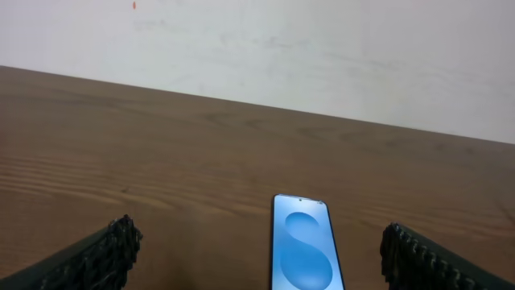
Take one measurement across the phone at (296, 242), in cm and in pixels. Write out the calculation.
Actual size ≈ 7.6 cm
Edge pixels: (270, 242), (334, 242)
Apparent size = 334 - 270 = 64 px
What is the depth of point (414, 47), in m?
0.564
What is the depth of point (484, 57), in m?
0.585
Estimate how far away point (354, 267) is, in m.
0.287
